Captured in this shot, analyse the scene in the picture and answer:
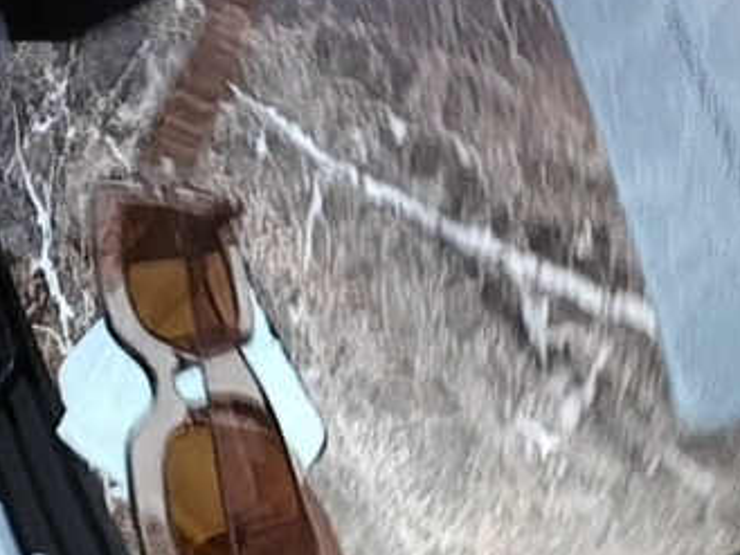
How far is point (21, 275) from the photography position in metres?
0.426

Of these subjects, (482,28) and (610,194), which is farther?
(482,28)

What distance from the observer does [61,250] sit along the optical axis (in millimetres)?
407

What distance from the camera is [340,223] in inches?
11.78

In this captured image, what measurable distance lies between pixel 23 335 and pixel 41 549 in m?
0.125

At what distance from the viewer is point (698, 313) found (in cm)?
18.4

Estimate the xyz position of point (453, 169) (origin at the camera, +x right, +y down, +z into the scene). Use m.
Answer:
(0.030, -0.039, 0.275)

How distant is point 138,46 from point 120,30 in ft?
0.091

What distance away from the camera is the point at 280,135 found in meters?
0.329

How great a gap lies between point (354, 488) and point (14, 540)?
22.5 centimetres

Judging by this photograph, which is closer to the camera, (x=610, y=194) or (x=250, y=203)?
(x=610, y=194)

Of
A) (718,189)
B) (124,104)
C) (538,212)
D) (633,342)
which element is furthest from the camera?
(124,104)

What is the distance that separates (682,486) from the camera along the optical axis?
207 mm

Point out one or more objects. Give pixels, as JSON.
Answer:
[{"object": "brown sunglasses", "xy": [221, 452]}]

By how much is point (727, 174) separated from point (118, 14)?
0.157 meters

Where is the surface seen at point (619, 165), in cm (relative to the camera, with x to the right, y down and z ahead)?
(6.9, -3.0, 20.4)

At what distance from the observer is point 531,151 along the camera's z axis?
0.850 ft

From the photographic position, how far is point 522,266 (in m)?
0.252
